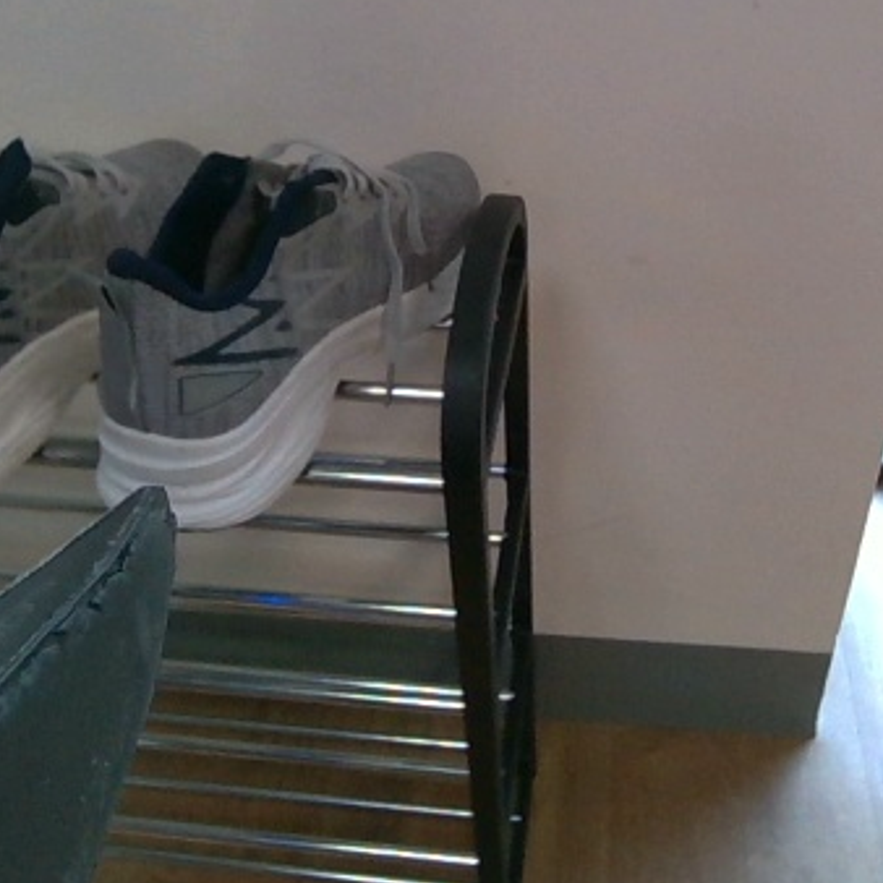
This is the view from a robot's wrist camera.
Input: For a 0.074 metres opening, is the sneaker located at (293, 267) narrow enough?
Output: No.
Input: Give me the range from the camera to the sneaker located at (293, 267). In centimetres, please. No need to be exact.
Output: 42 centimetres.
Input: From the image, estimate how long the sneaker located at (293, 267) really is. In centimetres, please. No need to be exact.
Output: 18 centimetres.
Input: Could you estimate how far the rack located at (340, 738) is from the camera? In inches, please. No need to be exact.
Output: 34 inches.
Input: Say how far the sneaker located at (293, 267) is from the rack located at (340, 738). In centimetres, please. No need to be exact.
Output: 58 centimetres.
